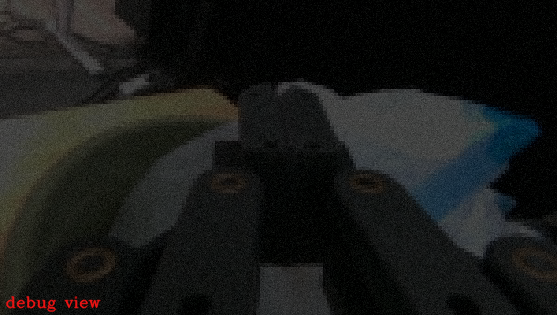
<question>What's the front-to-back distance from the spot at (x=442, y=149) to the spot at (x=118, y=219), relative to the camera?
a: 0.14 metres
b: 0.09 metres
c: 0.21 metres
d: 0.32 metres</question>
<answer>b</answer>
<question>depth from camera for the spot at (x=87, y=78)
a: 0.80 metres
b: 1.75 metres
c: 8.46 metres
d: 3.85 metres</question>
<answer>b</answer>
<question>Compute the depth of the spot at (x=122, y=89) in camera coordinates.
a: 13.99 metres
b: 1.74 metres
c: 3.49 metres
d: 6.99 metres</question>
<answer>b</answer>
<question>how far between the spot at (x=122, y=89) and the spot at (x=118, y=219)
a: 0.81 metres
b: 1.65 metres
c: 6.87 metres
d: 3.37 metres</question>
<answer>b</answer>
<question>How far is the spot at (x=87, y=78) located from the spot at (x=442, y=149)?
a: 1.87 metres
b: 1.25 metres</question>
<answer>a</answer>
